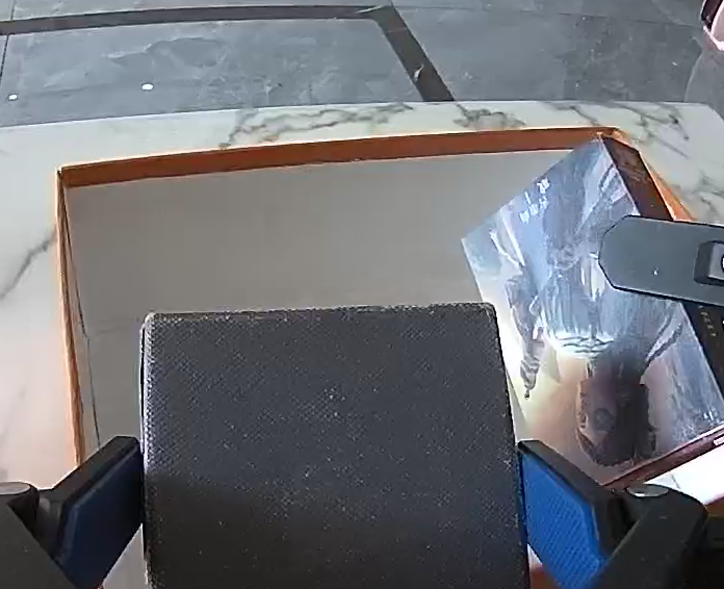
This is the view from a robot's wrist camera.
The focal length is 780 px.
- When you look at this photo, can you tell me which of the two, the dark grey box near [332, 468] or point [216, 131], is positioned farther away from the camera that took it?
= point [216, 131]
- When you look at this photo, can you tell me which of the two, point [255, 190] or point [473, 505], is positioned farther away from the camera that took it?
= point [255, 190]
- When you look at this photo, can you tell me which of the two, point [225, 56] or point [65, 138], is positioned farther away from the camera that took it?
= point [225, 56]
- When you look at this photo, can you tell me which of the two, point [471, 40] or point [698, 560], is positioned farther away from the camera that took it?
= point [471, 40]
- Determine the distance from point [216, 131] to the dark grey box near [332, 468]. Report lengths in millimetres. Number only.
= 446
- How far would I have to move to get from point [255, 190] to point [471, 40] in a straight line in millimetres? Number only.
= 1302
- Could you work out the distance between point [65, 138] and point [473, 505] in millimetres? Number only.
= 468
